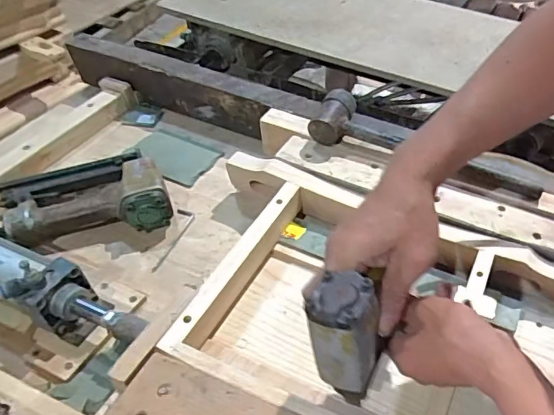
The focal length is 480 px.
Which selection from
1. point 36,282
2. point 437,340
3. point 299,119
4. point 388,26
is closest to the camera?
point 437,340

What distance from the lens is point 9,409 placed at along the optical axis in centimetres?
45.5

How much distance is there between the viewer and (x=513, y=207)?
1.934 ft

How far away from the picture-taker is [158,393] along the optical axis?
1.531 feet

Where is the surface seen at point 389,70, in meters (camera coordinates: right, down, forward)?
(0.183, -0.221, 0.759)

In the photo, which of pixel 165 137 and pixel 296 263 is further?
pixel 165 137

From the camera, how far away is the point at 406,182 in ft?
1.219

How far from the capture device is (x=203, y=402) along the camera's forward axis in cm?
45.6

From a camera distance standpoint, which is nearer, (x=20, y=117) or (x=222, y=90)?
(x=222, y=90)

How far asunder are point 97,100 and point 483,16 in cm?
69.7

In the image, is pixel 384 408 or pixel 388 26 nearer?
pixel 384 408

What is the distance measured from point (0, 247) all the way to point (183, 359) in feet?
0.879

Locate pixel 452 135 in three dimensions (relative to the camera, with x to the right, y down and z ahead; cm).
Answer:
(14.2, -5.9, 37.1)

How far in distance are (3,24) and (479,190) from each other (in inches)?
56.99

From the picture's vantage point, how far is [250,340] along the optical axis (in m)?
0.558

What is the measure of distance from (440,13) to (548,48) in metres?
0.550

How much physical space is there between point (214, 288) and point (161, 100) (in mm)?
462

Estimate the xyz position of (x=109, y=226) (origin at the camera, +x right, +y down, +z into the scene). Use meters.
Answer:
(-0.219, 0.026, 0.700)

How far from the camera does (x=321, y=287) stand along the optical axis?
1.119ft

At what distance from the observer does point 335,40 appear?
82.7 cm

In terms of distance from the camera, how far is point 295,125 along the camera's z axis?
0.732 metres

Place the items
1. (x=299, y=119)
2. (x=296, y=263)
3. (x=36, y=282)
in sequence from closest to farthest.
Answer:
(x=36, y=282), (x=296, y=263), (x=299, y=119)

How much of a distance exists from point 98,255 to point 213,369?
283mm
